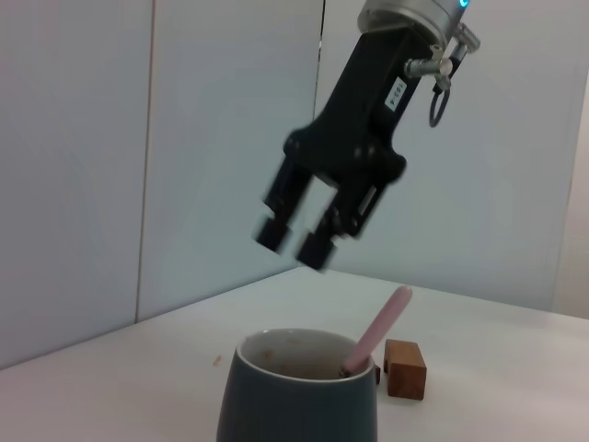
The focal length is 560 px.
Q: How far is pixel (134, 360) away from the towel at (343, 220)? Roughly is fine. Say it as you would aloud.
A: not visible
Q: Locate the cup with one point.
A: (300, 398)
